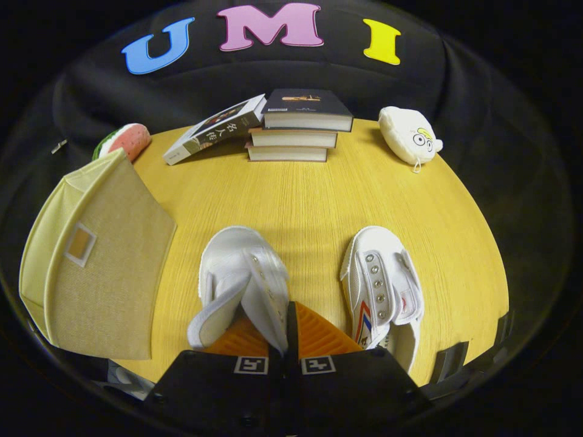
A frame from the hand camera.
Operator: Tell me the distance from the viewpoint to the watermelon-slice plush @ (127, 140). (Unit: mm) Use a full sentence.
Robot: The z-distance from the camera to the watermelon-slice plush @ (127, 140) is 383 mm.
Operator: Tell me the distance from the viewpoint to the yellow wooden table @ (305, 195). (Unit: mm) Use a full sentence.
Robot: The z-distance from the camera to the yellow wooden table @ (305, 195) is 330 mm.
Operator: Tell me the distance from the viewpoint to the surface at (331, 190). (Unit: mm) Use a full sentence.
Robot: The z-distance from the camera to the surface at (331, 190) is 337 mm.
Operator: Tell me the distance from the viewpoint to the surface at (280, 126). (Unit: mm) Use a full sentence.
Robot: The z-distance from the camera to the surface at (280, 126) is 331 mm.
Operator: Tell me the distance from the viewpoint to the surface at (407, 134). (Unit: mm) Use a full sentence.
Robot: The z-distance from the camera to the surface at (407, 134) is 347 mm.
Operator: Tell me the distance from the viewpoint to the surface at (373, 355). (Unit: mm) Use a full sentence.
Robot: The z-distance from the camera to the surface at (373, 355) is 59 mm.
